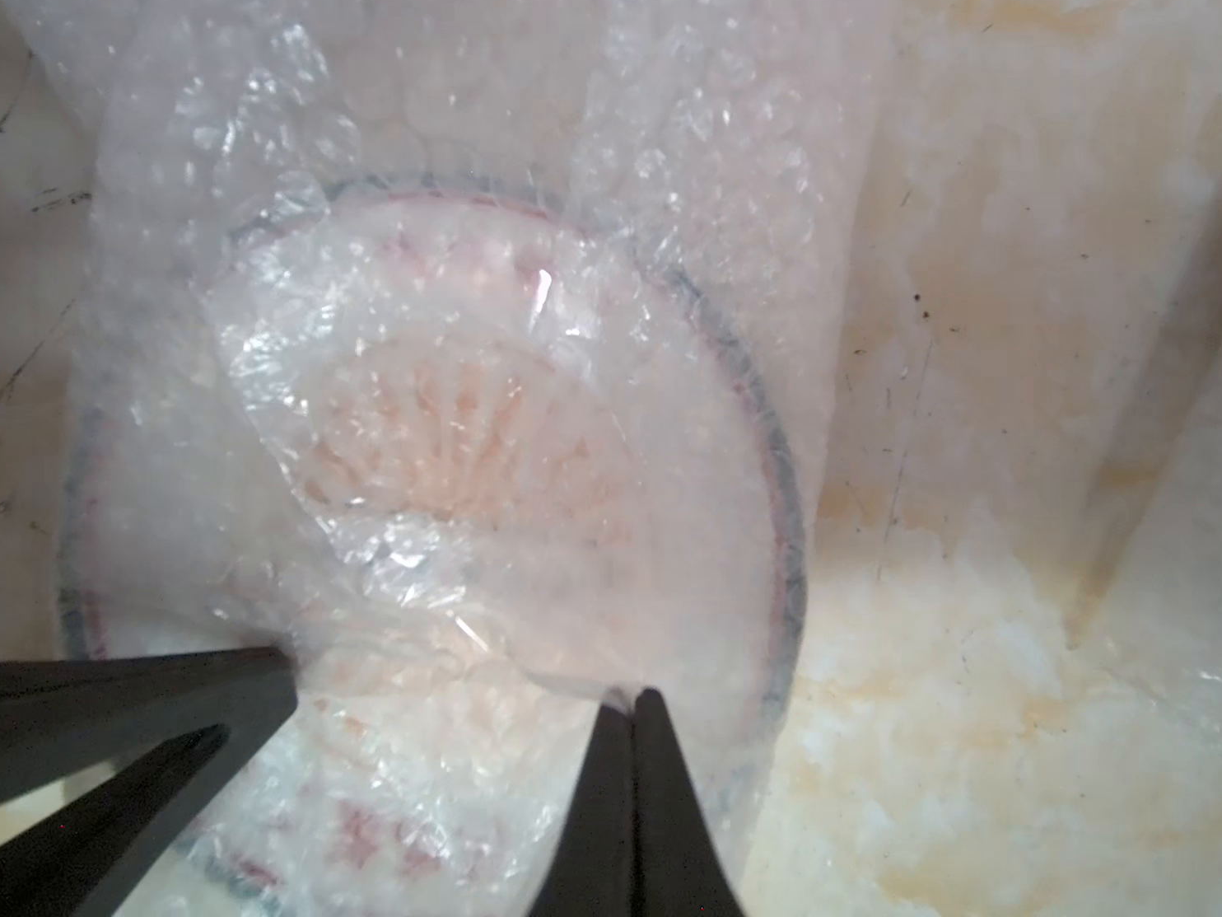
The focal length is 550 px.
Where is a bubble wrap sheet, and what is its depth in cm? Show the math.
Position in the image: (482, 170)
Edge pixels: (76, 422), (828, 422)
Size in the image = 828 − 76 = 752 px
True size ≈ 20.6 cm
Distance = focal length × true size / size in the image = 550 × 20.6 / 752 = 15.1 cm
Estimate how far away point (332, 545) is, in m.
0.144
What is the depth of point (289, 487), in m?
0.144
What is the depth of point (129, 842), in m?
0.118
